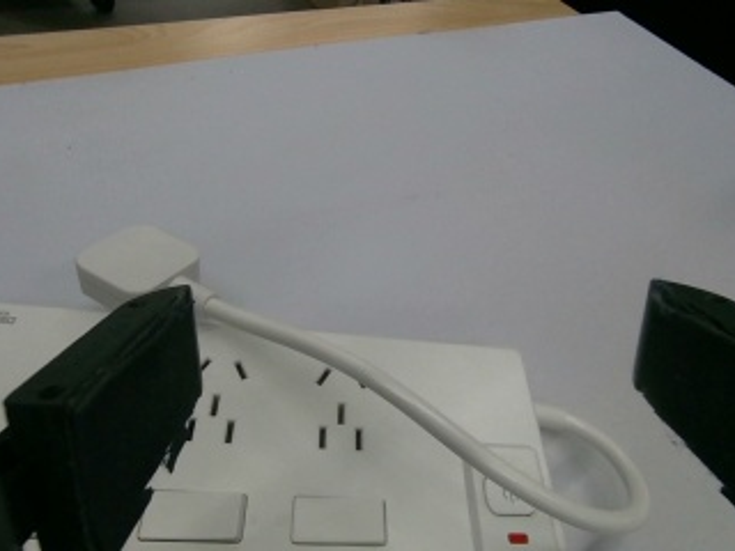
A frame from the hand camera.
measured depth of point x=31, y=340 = 17 cm.
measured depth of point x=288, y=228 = 26 cm.
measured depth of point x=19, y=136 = 27 cm.
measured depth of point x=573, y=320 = 26 cm.
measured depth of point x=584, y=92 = 43 cm.
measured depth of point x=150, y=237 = 20 cm.
